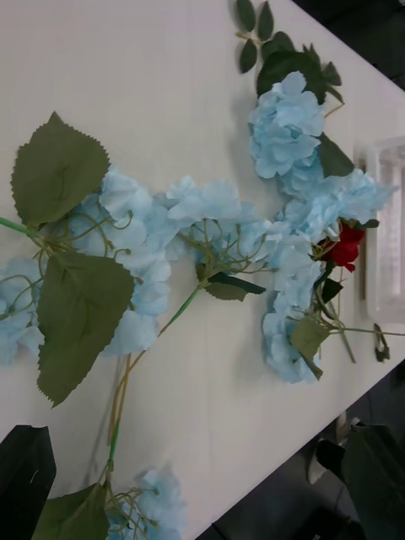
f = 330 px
Measure how far the surface at [112, 43] and the surface at [213, 23] are from each other.
Answer:
15.3 cm.
Say the depth of the surface at [159, 424].
Answer:
36.5 cm.
camera to the surface at [387, 411] distance pls
Answer:
303.6 cm.
How much further from the camera does the surface at [218, 396] appear to be than the surface at [112, 43]?
Answer:
11.7 cm.
Guess how far the surface at [174, 212] is from the lens.
Answer:
28.6 cm.
Estimate, in the real 3D scene, the distance from the surface at [159, 424] to the surface at [218, 396].
Answer:
9.2 cm.
Where along the depth axis is the surface at [213, 23], counting from the camera?
Answer:
39.3 cm.
